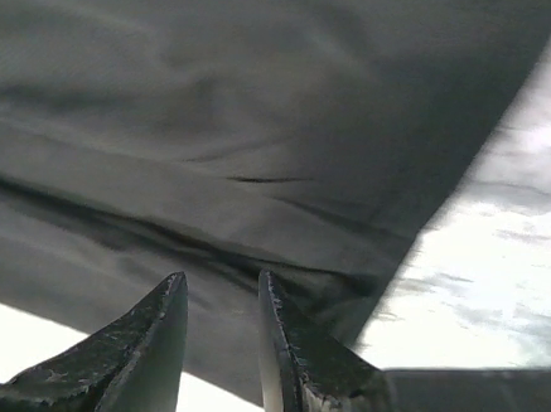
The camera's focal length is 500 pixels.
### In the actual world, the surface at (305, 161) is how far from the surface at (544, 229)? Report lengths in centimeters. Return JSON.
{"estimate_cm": 8.4}

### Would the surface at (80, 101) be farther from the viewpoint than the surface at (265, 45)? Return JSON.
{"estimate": true}

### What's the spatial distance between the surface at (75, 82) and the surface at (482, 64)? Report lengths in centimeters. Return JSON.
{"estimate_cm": 14.2}

